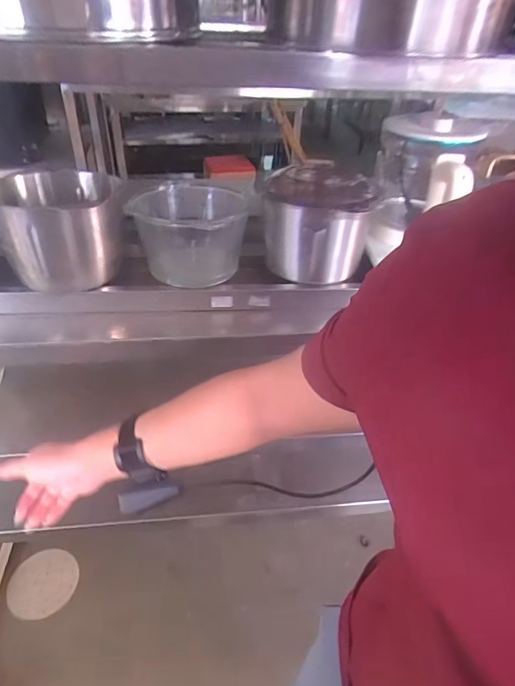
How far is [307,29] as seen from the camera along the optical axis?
57.6 centimetres

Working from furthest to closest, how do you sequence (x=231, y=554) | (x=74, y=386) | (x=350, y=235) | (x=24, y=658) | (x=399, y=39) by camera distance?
(x=231, y=554) > (x=24, y=658) > (x=74, y=386) > (x=350, y=235) > (x=399, y=39)

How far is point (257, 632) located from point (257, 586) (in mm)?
130

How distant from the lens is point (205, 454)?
20.01 inches

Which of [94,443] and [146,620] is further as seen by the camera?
[146,620]

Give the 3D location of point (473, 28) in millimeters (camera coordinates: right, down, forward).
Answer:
(254, -370, 531)

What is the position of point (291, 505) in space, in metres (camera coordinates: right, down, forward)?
(0.074, 0.352, 0.978)

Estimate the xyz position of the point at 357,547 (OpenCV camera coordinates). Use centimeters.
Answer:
(34.9, 70.9, 156.6)

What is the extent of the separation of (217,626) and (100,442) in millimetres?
1159

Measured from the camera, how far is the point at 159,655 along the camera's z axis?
4.341ft

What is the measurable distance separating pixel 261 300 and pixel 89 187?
33.0 cm

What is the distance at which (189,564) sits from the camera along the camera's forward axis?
1493 mm

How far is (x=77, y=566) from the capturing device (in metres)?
1.413

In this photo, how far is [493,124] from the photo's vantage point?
0.693 metres

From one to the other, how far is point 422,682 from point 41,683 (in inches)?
54.14

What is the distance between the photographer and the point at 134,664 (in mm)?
1297

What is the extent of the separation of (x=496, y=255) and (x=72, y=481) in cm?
50.8

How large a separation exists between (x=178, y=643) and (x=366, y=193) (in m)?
1.379

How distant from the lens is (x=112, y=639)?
132.5cm

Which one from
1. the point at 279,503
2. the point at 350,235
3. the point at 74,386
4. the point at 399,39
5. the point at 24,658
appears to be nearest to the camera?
the point at 399,39

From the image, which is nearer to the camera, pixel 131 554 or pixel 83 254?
pixel 83 254

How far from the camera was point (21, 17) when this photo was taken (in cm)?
53.8

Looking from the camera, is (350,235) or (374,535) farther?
(374,535)
